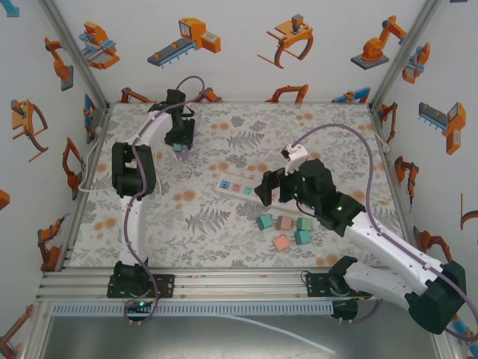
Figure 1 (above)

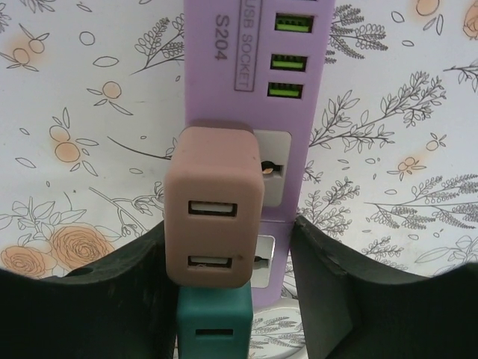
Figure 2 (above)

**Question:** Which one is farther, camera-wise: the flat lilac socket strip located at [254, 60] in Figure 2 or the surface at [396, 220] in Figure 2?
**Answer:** the surface at [396, 220] in Figure 2

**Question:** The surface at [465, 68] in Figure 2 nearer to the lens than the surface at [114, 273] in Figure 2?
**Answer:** no

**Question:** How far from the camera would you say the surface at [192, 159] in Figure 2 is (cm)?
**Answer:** ~8.0cm

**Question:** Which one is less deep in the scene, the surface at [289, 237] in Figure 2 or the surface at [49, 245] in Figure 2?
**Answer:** the surface at [289, 237] in Figure 2

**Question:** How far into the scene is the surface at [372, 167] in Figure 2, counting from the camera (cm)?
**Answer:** ~15.3cm

